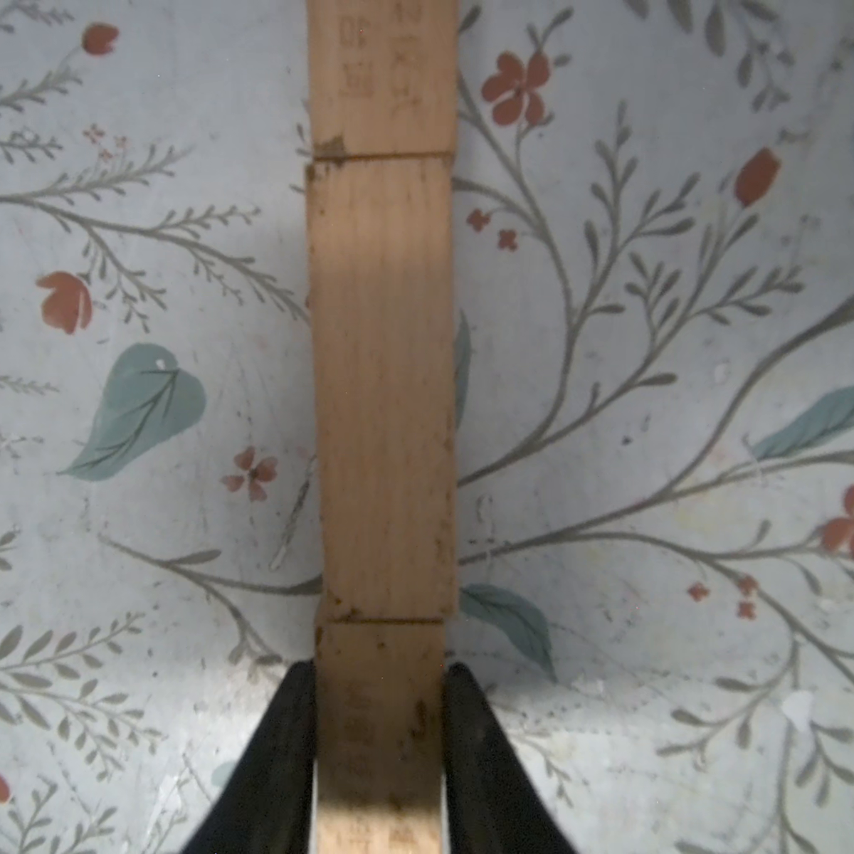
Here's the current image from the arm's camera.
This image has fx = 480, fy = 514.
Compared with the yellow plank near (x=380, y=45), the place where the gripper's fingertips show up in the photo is lower.
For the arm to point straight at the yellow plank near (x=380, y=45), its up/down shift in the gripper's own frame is 10.4 cm up.
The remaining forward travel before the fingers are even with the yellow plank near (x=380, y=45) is 3.2 cm.
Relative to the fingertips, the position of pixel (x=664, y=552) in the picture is higher.
